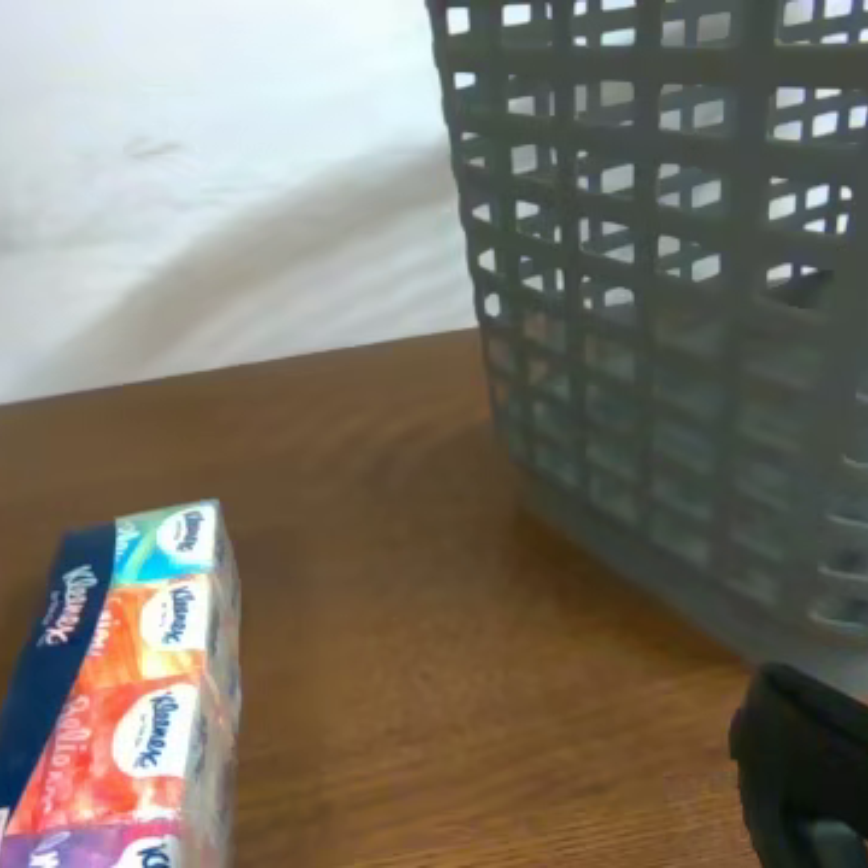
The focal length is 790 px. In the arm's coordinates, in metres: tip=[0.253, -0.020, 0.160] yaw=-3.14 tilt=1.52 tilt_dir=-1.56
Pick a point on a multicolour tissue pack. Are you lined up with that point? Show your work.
Multicolour tissue pack: at (104, 792)
Spot straight below the gripper: below the image
Offset right in the image ~ -0.085 m
Offset up in the image ~ 0.080 m
Image right, in the arm's axes = (cos(yaw), sin(yaw)) = (cos(-3.14), sin(-3.14)) = (-1.000, -0.002)
Image up, in the arm's axes = (-sin(yaw), cos(yaw)) = (0.002, -1.000)
Move = offset right * image right + offset up * image up = -0.085 * (-1.000, -0.002) + 0.080 * (0.002, -1.000) = (0.085, -0.080) m
New position = tip + move = (0.253, -0.020) + (0.085, -0.080) = (0.338, -0.100) m
Length of the move = sqrt(0.085**2 + (-0.080)**2) = 0.117 m
Lined up (within 0.02 m)? 0.117 >= 0.02, so no
